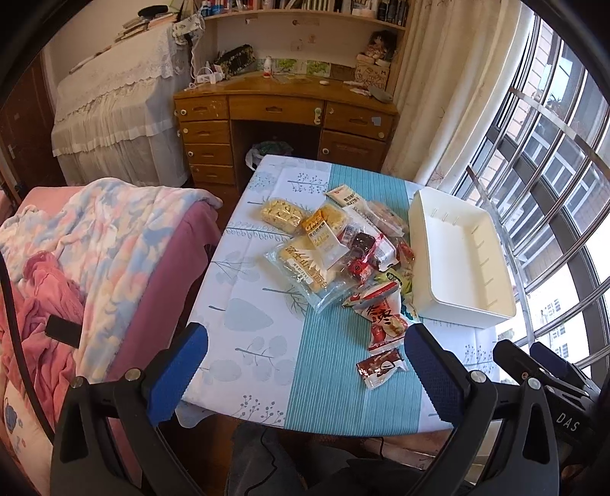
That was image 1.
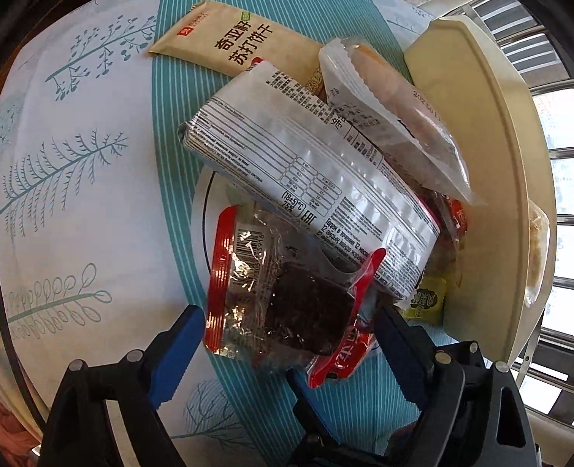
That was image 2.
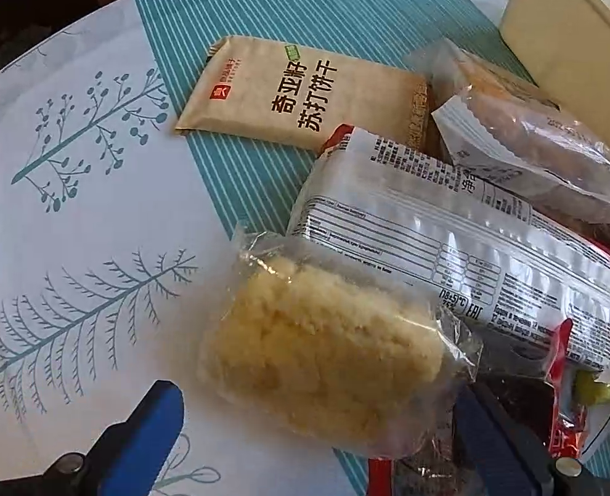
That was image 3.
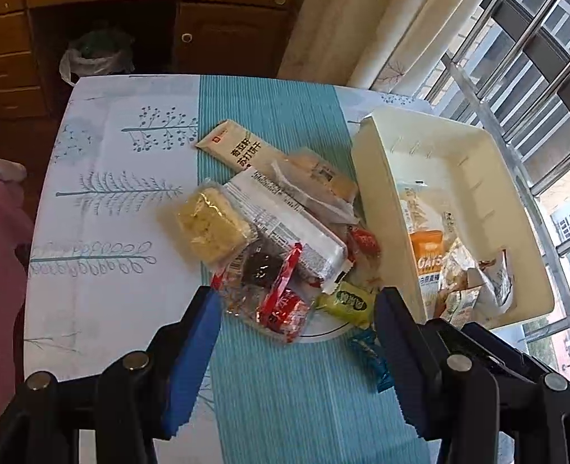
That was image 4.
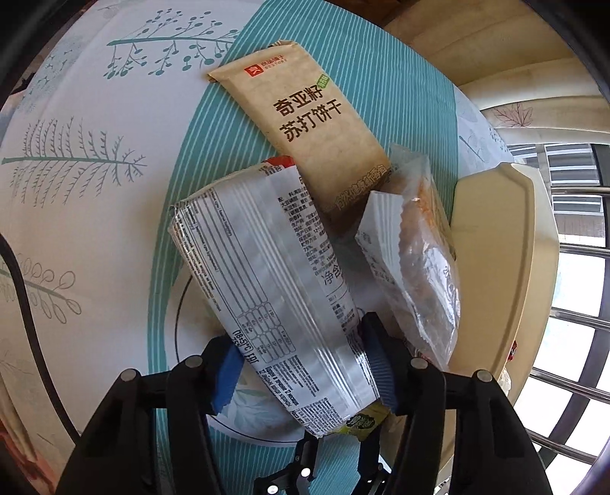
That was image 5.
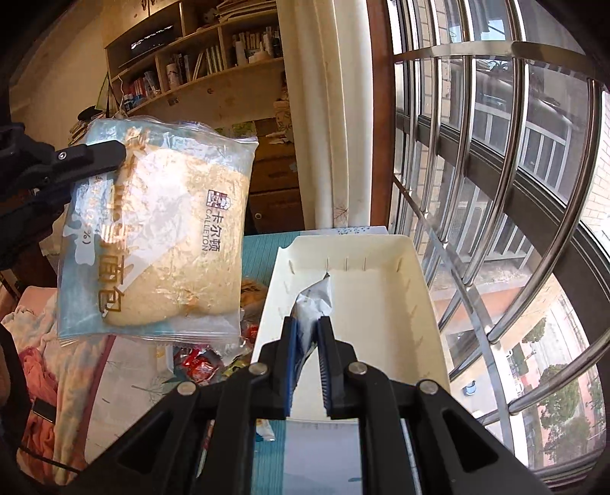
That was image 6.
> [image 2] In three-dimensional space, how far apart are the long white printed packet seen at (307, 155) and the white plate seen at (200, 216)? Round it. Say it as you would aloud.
Seven centimetres.
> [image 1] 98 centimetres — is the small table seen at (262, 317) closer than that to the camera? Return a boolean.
True
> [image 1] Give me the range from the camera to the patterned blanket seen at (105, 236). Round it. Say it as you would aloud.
Sixty centimetres.
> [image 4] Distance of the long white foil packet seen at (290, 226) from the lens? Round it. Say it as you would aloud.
Thirty-seven centimetres.
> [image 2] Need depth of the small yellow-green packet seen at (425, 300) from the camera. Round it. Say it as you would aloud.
Sixteen centimetres.
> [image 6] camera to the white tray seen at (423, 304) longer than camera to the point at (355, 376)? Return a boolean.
True
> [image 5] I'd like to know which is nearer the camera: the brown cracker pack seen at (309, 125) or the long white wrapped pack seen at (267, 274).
The long white wrapped pack.
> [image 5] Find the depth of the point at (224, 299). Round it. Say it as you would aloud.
Nine centimetres.
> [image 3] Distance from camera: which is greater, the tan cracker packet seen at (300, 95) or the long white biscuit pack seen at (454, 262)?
The tan cracker packet.
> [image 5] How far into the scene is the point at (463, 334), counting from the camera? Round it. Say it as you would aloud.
Fifteen centimetres.
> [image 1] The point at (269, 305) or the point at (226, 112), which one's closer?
The point at (269, 305).
